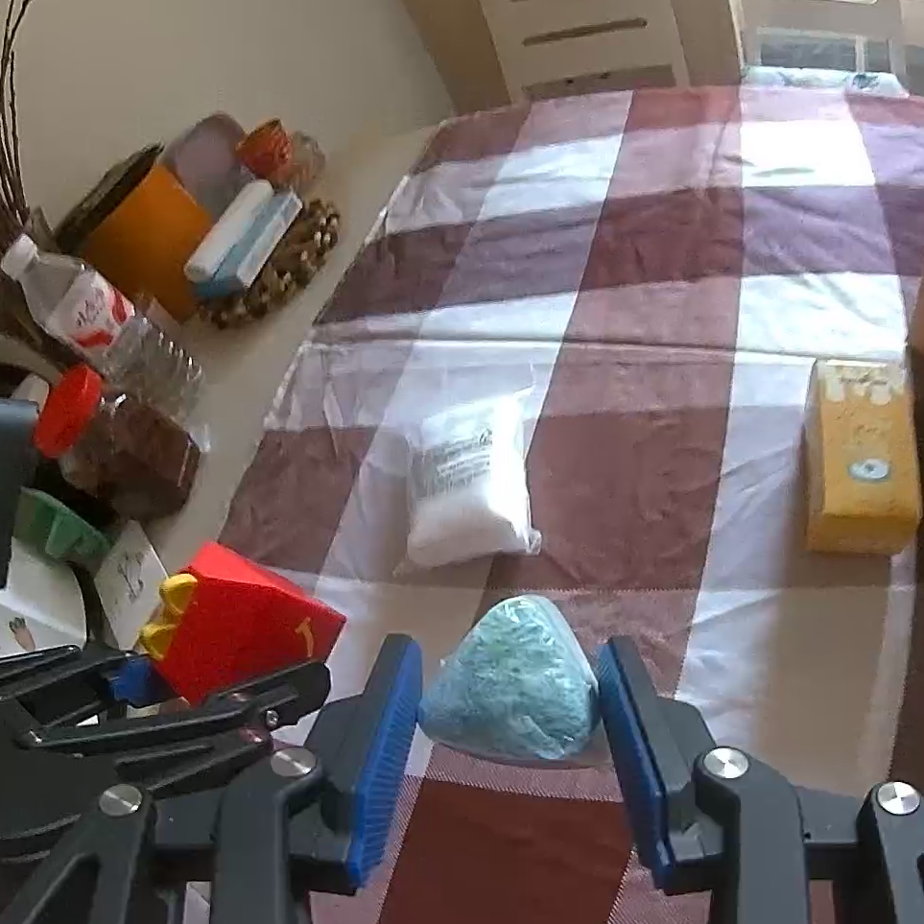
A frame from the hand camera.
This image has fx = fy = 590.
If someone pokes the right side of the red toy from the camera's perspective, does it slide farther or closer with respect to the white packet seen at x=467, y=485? farther
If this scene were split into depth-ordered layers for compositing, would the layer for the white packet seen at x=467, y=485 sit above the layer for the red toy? no
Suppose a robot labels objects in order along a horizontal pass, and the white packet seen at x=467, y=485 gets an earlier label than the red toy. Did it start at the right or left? right
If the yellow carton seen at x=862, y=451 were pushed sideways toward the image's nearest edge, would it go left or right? right
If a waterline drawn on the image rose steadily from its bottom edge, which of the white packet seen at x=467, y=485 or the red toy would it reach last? the white packet
